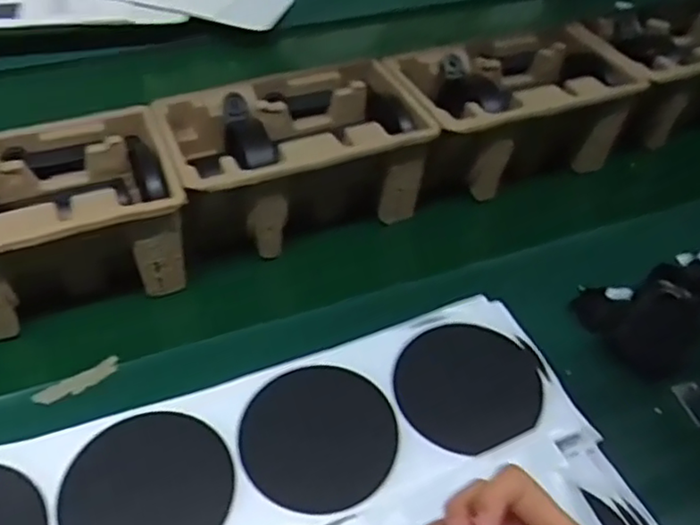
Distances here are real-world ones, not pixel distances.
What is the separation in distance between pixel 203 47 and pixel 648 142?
586mm

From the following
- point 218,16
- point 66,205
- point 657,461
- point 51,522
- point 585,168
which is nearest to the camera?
point 51,522

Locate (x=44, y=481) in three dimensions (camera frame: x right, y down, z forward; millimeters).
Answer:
(-170, 122, 361)

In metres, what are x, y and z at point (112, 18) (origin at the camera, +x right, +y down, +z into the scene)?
(-0.319, -0.328, 0.874)

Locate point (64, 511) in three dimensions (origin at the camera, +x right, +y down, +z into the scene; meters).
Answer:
(-0.154, 0.134, 0.351)

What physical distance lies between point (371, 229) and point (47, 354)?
31.9 cm

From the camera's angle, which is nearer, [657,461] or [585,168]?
[657,461]

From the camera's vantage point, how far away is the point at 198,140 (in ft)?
1.968

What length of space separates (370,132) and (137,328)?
264mm

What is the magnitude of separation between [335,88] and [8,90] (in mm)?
601

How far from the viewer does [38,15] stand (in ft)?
2.782

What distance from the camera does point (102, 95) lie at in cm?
95.2

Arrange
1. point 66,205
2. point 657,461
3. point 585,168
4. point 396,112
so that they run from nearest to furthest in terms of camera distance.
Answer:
point 66,205 < point 657,461 < point 396,112 < point 585,168

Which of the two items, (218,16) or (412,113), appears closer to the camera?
(412,113)

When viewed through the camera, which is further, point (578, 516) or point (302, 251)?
point (302, 251)

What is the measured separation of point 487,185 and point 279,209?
8.74 inches

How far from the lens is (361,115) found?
2.083 ft

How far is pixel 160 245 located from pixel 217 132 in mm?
134

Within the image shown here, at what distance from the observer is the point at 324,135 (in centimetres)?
55.6

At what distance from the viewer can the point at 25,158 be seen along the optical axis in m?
0.538

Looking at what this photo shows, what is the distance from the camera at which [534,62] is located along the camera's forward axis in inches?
27.71

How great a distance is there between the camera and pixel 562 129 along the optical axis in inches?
25.96

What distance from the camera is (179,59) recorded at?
91.2cm
